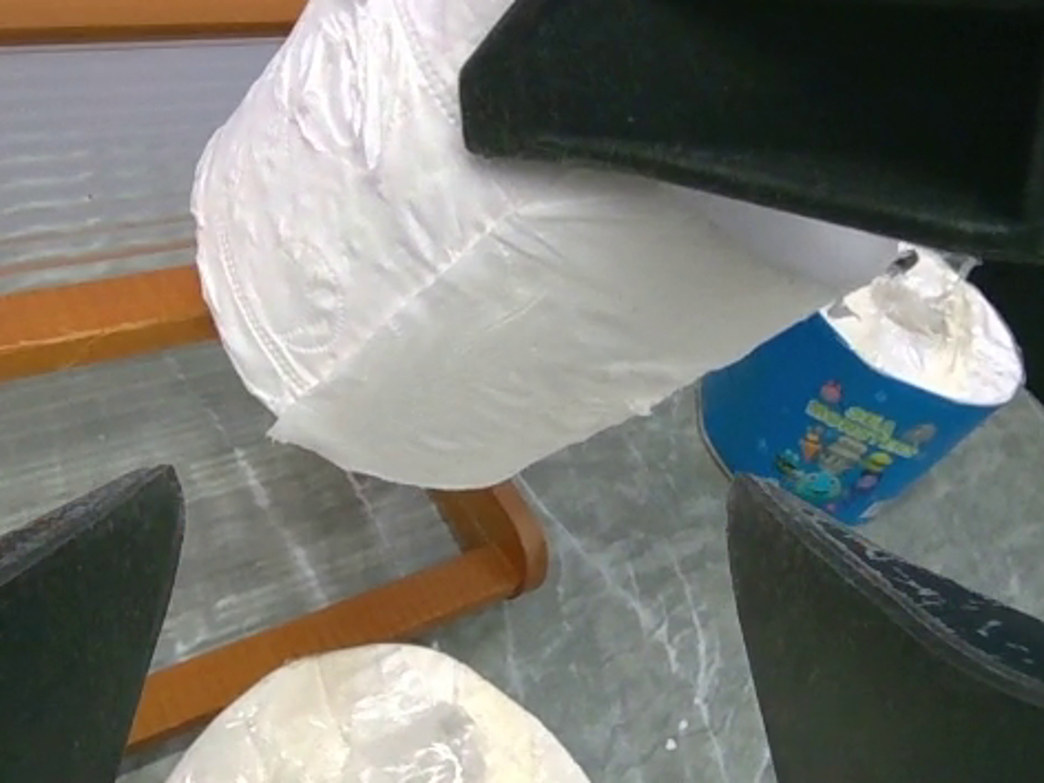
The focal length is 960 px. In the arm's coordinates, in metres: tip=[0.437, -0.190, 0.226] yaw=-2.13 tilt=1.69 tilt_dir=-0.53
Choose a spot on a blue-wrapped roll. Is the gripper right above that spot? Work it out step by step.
Blue-wrapped roll: pixel (859, 410)
Spot straight below the gripper: (332, 769)
Gap right in the picture ~ 0.205 m
Gap up in the picture ~ 0.189 m
Picture right, in the arm's axes = (cos(yaw), sin(yaw)) = (cos(-2.13), sin(-2.13)) = (-0.531, -0.848)
Picture up, in the arm's axes = (-sin(yaw), cos(yaw)) = (0.848, -0.531)
Move = gap right * picture right + gap up * picture up = 0.205 * (-0.531, -0.848) + 0.189 * (0.848, -0.531) = (0.051, -0.274) m
Goal = tip + move = (0.437, -0.190) + (0.051, -0.274) = (0.488, -0.464) m
Length of the move = sqrt(0.051**2 + (-0.274)**2) = 0.279 m
Lined up (within 0.02 m)? 0.279 >= 0.02, so no
